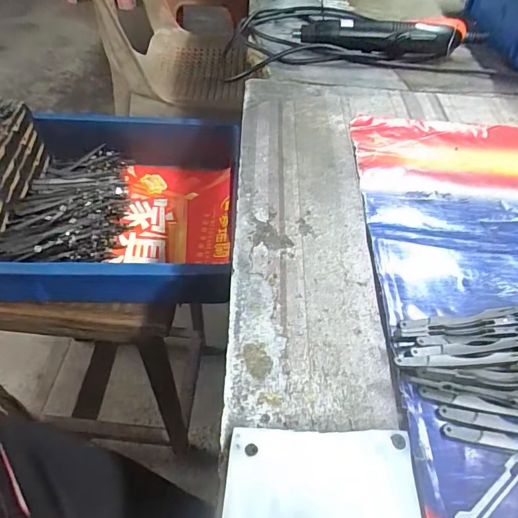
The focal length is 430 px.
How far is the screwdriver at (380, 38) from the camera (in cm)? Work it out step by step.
Opposite edges: (300, 39), (485, 36)
True size across the view ~ 23.1 cm
Size in pixels = sqrt((485 - 300)**2 + (39 - 36)**2) = 185 px
Depth = focal length * true size / size in pixels = 430 * 23.1 / 185 = 53.7 cm
